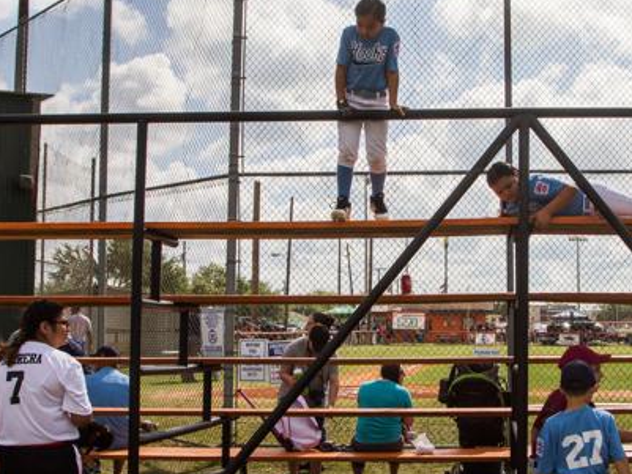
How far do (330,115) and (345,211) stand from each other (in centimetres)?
61

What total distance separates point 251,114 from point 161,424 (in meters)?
7.88

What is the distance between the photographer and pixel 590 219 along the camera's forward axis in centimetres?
475

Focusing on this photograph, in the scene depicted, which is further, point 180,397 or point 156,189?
point 180,397

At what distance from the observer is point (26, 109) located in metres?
13.3

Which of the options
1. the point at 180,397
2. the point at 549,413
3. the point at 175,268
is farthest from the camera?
the point at 180,397

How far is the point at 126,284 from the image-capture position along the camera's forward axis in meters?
15.3

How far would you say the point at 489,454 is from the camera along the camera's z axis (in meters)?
5.77

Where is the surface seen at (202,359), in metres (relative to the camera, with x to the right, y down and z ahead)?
(-0.85, 0.94, 6.21)

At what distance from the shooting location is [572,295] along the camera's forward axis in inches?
224

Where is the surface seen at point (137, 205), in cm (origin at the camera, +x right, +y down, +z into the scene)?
(-107, -19, 507)

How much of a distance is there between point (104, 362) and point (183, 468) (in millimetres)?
2721

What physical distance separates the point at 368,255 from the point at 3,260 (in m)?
7.65

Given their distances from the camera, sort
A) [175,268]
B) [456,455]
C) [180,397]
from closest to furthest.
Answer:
1. [456,455]
2. [175,268]
3. [180,397]

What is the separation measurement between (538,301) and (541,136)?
1262mm

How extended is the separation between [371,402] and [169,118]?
10.00 feet

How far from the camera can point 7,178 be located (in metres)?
13.6

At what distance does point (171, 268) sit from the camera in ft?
39.1

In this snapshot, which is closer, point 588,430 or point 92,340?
point 588,430

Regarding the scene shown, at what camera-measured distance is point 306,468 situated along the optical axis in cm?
823

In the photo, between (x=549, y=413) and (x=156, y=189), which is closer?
(x=549, y=413)

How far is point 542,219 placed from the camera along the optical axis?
15.4 feet

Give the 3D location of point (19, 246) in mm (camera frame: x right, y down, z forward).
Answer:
(-4730, 173, 13599)
